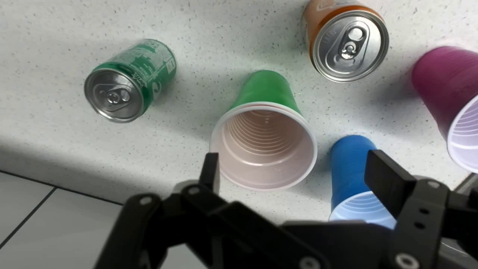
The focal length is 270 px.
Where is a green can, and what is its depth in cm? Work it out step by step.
Location: (130, 80)
Opposite edges: (116, 54), (148, 107)
Size in the image = sqrt((148 - 116)**2 + (107 - 54)**2) = 62 px
Actual size ~ 5.9 cm
Depth = focal length * actual size / size in the image = 270 * 5.9 / 62 = 25.7 cm
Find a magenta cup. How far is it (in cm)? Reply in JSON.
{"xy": [444, 82], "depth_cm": 24.0}
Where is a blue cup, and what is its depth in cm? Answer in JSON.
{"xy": [349, 164], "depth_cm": 32.0}
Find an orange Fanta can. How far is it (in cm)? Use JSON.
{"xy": [349, 46], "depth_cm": 19.9}
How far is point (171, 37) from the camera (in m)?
0.320
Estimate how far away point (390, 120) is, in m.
0.340
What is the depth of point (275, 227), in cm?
8.7
